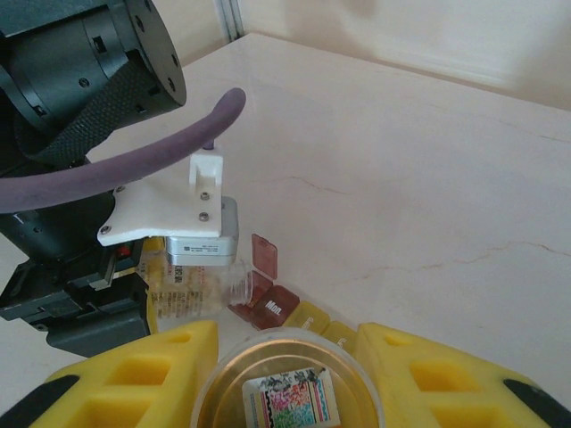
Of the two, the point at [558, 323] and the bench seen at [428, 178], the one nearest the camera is the point at [558, 323].
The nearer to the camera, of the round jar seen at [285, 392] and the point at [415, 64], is the round jar seen at [285, 392].
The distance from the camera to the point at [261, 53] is sixty-eight centimetres.
